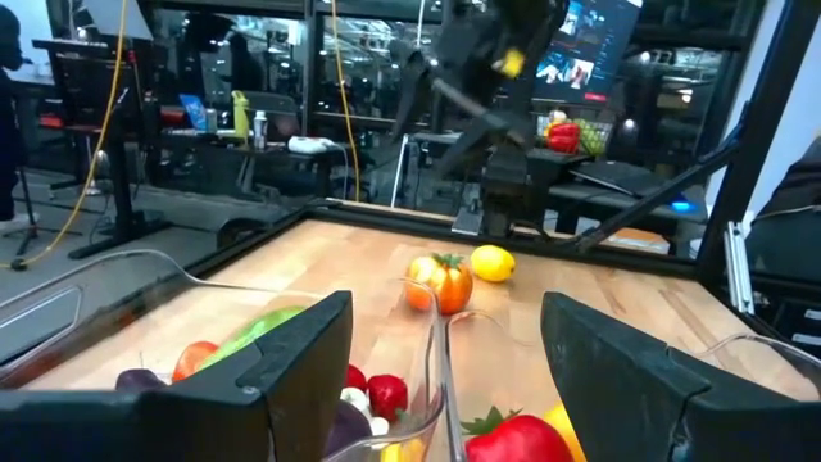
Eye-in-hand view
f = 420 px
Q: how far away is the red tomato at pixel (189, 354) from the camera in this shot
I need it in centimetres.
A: It's 31.0 centimetres away.
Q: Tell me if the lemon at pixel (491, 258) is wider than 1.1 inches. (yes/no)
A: yes
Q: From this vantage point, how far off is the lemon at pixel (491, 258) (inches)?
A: About 23.1 inches from the camera.
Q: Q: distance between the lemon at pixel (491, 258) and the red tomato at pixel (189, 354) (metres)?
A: 0.398 metres
